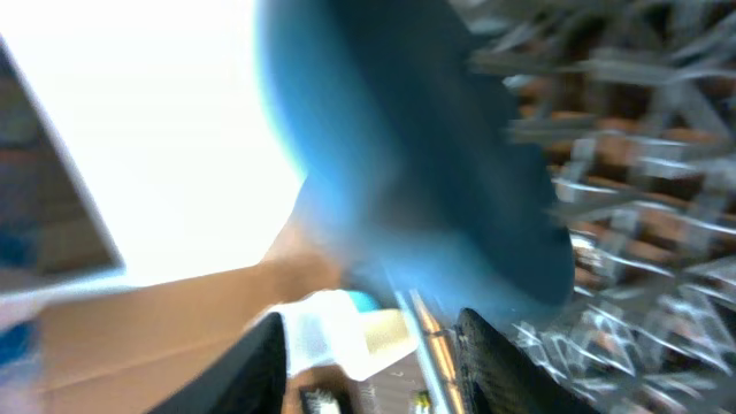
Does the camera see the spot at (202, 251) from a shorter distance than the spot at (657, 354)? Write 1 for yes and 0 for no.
0
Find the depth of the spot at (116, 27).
37.4 centimetres.
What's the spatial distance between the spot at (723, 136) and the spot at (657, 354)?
13.7 centimetres.
